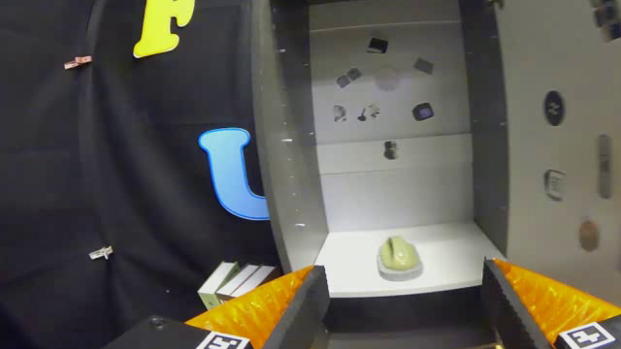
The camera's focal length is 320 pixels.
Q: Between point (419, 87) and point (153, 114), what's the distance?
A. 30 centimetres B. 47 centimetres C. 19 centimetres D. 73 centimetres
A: D
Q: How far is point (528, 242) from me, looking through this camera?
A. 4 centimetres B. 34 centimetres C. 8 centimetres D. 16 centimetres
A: B
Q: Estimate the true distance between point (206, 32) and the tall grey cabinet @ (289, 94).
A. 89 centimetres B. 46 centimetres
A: B
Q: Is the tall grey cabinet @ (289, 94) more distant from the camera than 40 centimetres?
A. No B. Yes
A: B
